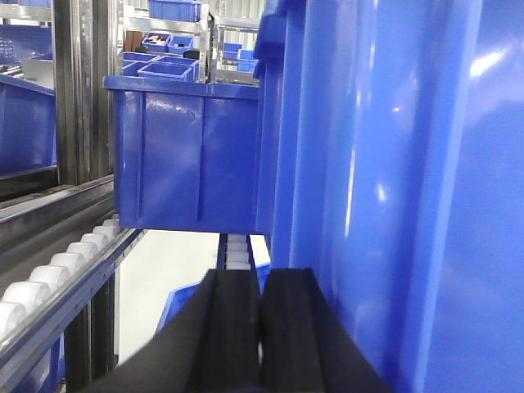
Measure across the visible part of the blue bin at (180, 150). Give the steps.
Real size ~ 18.8 cm
Endpoints: (177, 229), (183, 82)
Size in pixels = sqrt((183 - 177)**2 + (229 - 82)**2) = 147 px
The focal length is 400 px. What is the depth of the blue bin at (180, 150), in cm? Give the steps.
Distance from the camera = focal length * real size / size in pixels = 400 * 18.8 / 147 = 51.2 cm
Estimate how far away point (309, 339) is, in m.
0.084
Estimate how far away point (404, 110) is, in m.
0.110
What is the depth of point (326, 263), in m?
0.133
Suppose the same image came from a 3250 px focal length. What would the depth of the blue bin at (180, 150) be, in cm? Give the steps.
Distance from the camera = focal length * real size / size in pixels = 3250 * 18.8 / 147 = 415.6 cm
